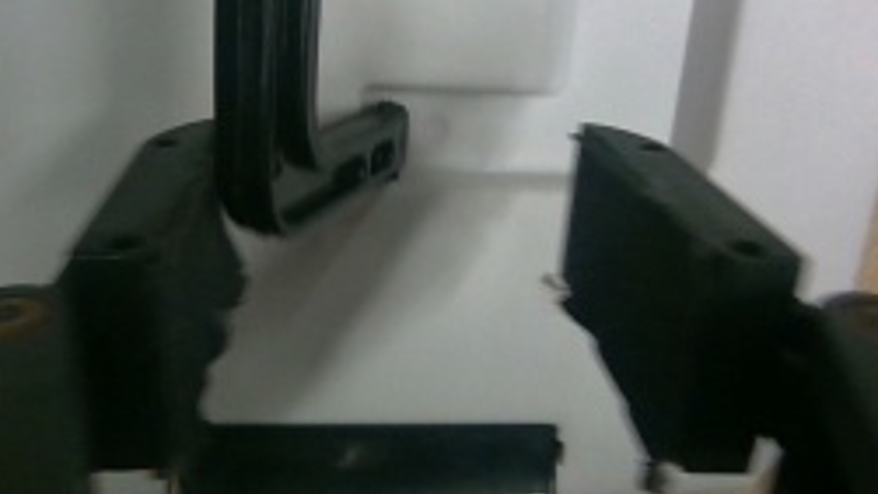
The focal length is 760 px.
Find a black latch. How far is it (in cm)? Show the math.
Location: (369, 481)
Edge pixels: (183, 483), (554, 483)
Apparent span = 554 − 183 = 371 px
Actual span ≈ 6.5 cm
Distance from the camera = focal length × actual span / apparent span = 760 × 6.5 / 371 = 13.3 cm
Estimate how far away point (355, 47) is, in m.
0.120
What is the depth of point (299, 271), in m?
0.128
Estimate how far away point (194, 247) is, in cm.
7.9
